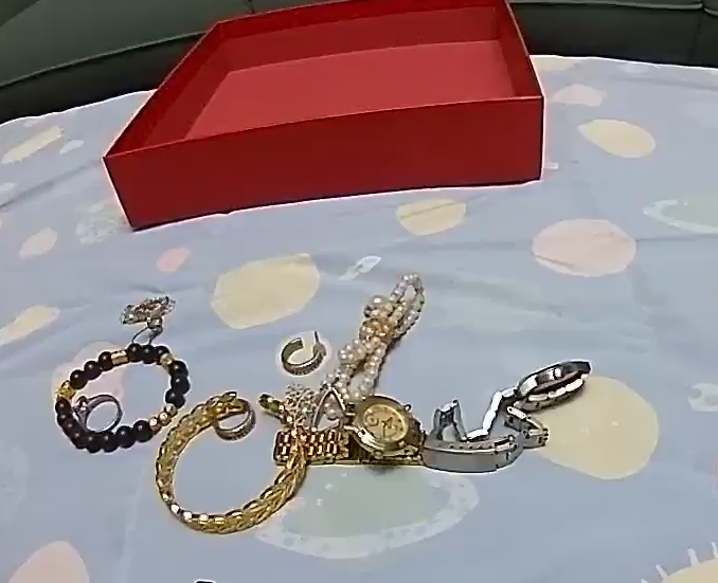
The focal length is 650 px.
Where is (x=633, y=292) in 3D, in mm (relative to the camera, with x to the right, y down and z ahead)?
(116, -1, 261)

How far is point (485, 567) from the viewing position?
182 mm

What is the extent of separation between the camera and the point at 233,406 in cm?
25.2

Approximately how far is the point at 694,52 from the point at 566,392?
916 millimetres

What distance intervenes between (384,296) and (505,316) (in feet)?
0.171

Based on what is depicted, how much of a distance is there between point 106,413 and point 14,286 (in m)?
0.154

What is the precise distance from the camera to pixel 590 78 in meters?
0.432

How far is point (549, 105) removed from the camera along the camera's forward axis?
0.404 meters

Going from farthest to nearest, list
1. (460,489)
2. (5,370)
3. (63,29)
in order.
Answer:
(63,29), (5,370), (460,489)

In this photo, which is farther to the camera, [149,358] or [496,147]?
[496,147]

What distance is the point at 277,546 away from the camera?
0.661 ft

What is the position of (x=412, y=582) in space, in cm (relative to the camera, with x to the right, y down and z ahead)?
(1.4, 8.8, 18.3)

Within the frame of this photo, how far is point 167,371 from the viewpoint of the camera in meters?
0.276

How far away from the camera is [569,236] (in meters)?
0.298

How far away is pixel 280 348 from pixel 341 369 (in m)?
0.033

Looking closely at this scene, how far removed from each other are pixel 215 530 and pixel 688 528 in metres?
0.158

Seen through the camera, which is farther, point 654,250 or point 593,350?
point 654,250

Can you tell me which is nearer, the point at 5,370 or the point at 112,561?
the point at 112,561

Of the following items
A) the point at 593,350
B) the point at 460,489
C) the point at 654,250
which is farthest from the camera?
the point at 654,250

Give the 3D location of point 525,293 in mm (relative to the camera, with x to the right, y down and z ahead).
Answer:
(71, 0, 272)

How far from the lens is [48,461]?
250 mm

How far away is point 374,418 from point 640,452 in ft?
0.302

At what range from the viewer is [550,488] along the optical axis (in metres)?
0.198
